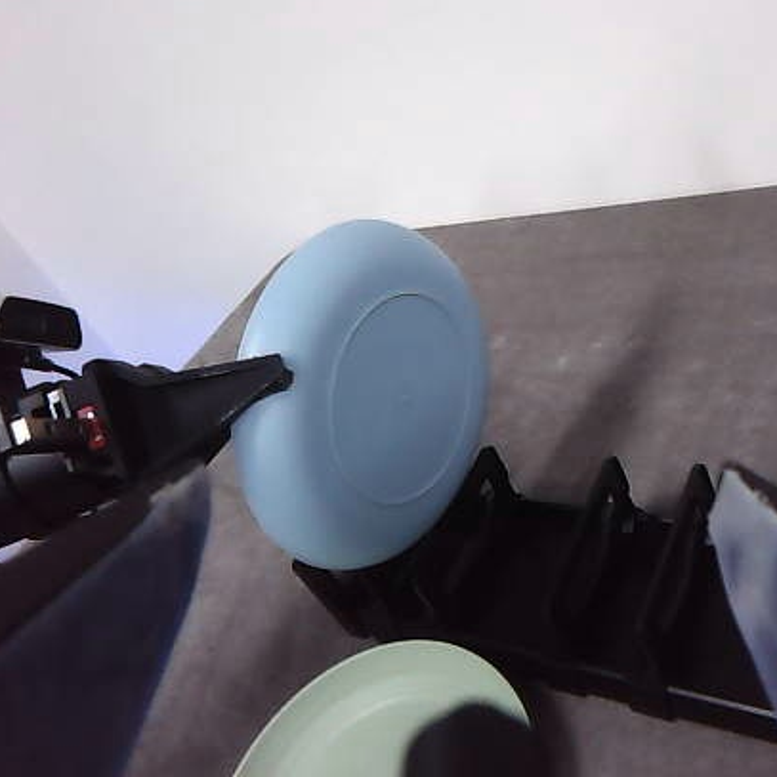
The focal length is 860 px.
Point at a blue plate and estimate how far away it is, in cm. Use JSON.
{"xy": [354, 461], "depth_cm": 42.5}
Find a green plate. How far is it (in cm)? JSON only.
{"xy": [354, 720], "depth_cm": 52.5}
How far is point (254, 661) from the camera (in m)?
0.613
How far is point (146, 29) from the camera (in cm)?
98.5
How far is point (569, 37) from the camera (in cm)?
77.5
